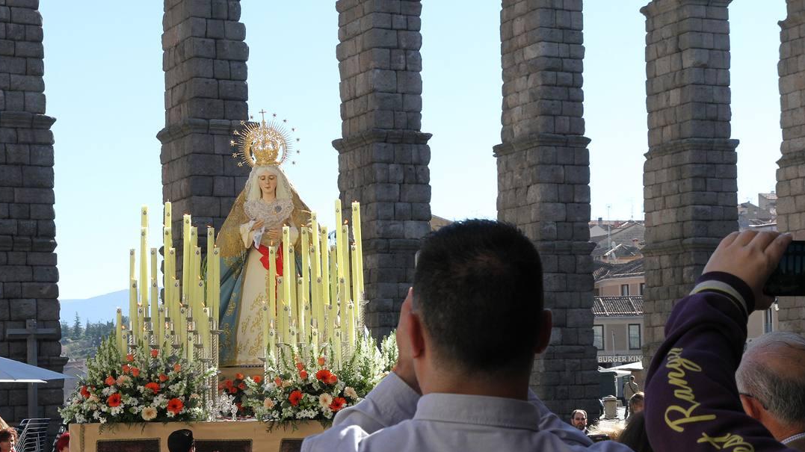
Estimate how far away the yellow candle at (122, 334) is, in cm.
859.4
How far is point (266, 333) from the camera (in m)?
8.891
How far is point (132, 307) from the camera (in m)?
8.664
